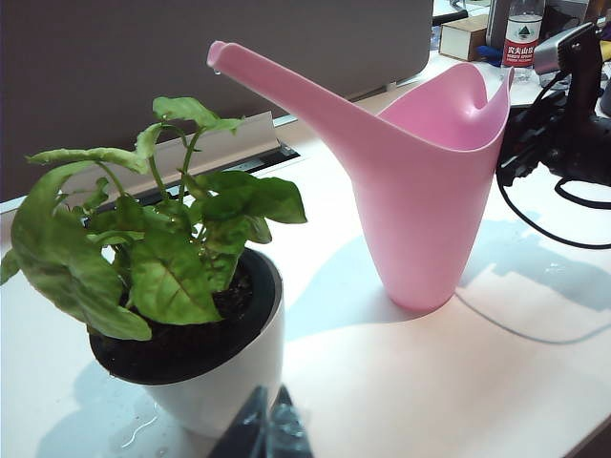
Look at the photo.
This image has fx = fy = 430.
Input: Is the spot at (301, 350) out past 70 cm from the camera? (Y/N)
Output: N
Input: Which one is more in the foreground, the spot at (395, 392) or the spot at (148, 226)?
Output: The spot at (148, 226) is in front.
Input: How far is the spot at (143, 264) from me, looking through this camera in centimeters? No need to be exact.
Output: 23 cm from the camera.
Input: Now find how far the spot at (301, 350) is from the spot at (148, 226). (in centimeters) No need to be exact.
Output: Estimated: 24 cm.
Input: What's the straight distance from the spot at (479, 348) over to the spot at (392, 157) in centimeters? No need to be exact.
Output: My estimate is 22 cm.
Input: Where along the depth axis is the spot at (479, 348), counting from the camera in centimeters? No need to be exact.
Output: The depth is 42 cm.
